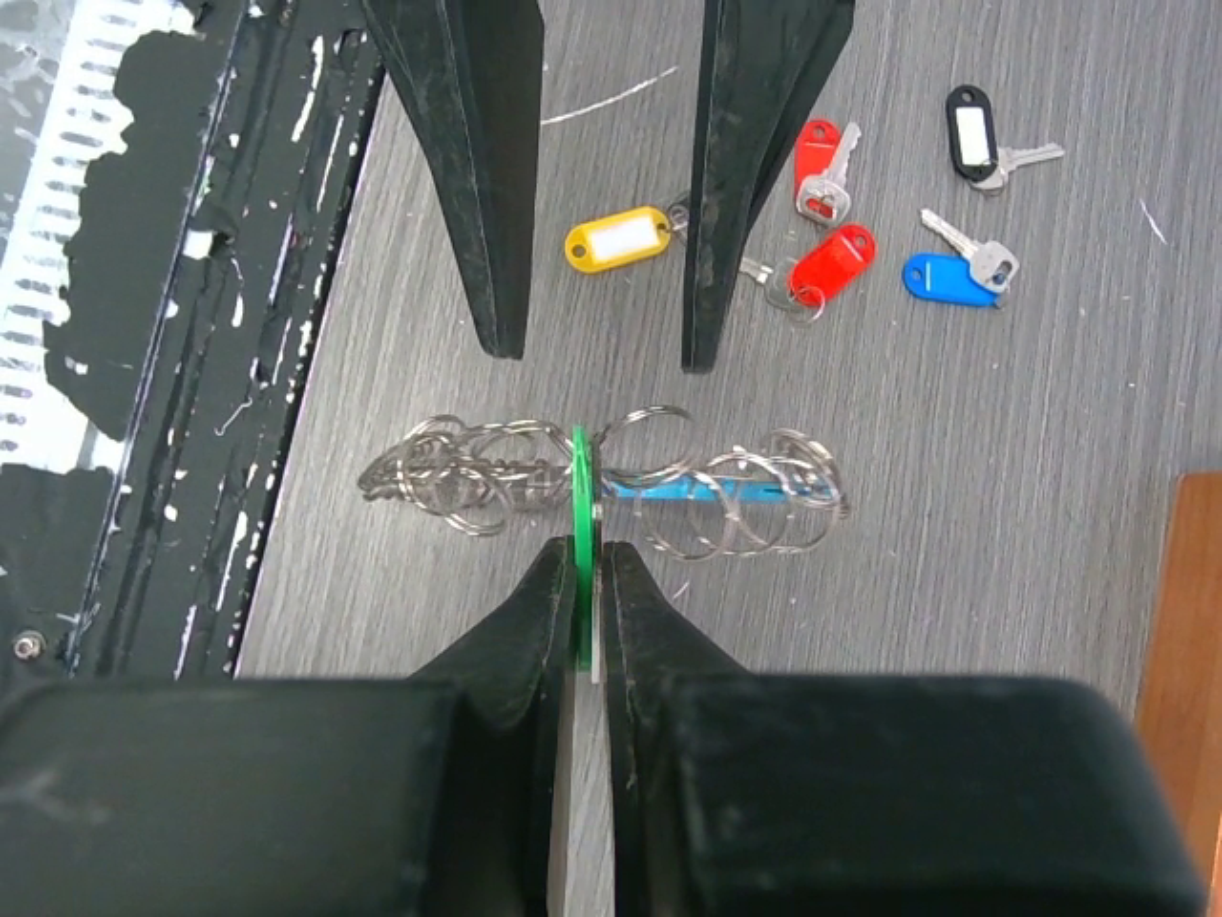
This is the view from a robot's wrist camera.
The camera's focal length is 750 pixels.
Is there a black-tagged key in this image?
Yes.
